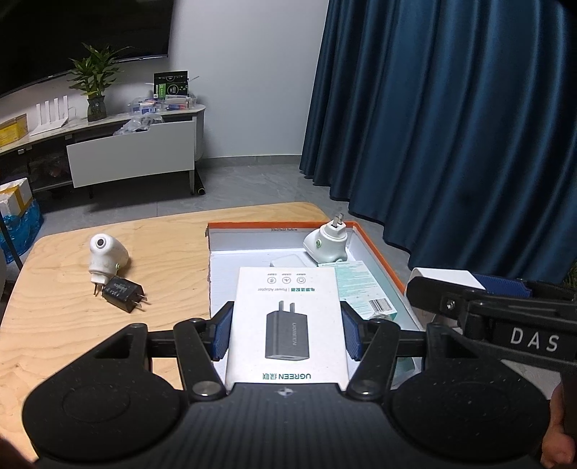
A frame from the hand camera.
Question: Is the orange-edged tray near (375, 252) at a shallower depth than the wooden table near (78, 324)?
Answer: no

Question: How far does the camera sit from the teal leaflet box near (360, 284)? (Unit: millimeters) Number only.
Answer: 317

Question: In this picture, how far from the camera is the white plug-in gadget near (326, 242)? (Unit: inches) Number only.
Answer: 13.9

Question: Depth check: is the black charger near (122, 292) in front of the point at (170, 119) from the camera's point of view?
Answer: yes

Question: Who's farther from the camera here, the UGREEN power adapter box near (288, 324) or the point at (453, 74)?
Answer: point at (453, 74)

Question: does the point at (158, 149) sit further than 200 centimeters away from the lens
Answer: no

